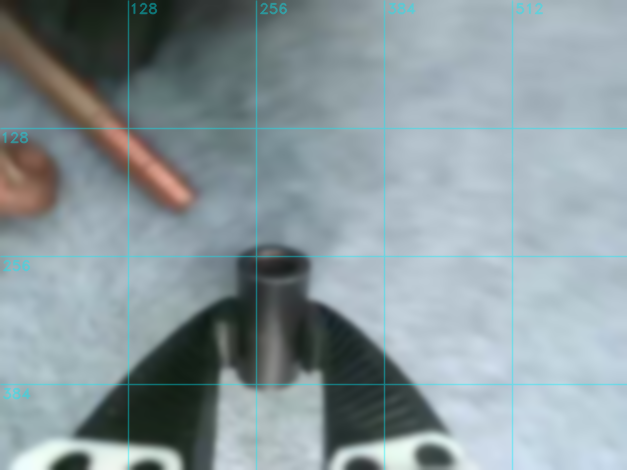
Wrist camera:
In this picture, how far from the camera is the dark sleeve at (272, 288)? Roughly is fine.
Roughly 0.10 meters.
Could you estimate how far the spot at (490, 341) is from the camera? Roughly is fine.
Roughly 0.13 meters.
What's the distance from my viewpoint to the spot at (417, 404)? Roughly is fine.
Roughly 0.09 meters.
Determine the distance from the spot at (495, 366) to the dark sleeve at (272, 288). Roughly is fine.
Roughly 0.08 meters.
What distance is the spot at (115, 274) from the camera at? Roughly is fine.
Roughly 0.13 meters.
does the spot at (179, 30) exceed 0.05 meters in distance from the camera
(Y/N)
Y.
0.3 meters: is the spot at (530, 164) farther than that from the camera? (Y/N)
N.
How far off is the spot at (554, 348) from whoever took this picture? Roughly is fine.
Roughly 0.14 meters.
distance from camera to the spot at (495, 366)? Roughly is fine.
Roughly 0.14 meters.
